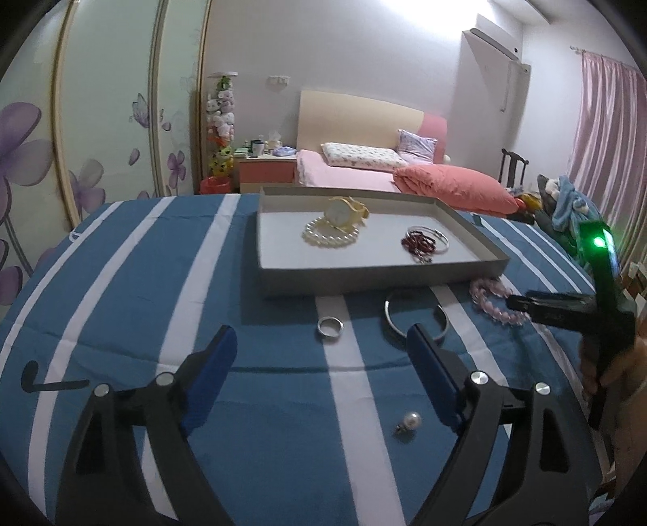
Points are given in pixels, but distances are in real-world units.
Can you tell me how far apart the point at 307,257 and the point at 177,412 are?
0.232 meters

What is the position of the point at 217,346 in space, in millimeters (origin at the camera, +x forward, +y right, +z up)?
(90, -43, -33)

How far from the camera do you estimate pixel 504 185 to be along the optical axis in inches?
82.14

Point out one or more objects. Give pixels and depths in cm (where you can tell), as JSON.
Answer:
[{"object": "silver ring", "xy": [330, 327]}, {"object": "pearl earring", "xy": [409, 423], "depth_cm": 13.1}, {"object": "thin bangle", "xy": [417, 320]}, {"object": "yellow watch", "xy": [346, 211], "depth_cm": 32.2}]

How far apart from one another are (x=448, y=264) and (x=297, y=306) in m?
0.163

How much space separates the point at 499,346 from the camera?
193 millimetres

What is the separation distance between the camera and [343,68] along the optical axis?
1.673 meters

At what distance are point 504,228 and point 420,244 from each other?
34.0cm

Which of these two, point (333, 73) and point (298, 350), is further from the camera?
point (333, 73)

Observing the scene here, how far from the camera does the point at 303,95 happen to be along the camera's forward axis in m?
1.744

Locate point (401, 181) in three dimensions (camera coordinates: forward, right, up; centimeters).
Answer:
(150.7, 51.3, 53.7)

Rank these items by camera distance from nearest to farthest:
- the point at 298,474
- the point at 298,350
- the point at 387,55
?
the point at 298,474 → the point at 298,350 → the point at 387,55

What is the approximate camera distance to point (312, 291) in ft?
0.738

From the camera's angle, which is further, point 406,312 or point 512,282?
point 512,282

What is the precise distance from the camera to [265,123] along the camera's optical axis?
1878 mm

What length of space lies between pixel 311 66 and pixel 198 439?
2353 millimetres

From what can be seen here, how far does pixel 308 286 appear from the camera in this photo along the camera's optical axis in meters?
0.220

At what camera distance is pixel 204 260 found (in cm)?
25.6
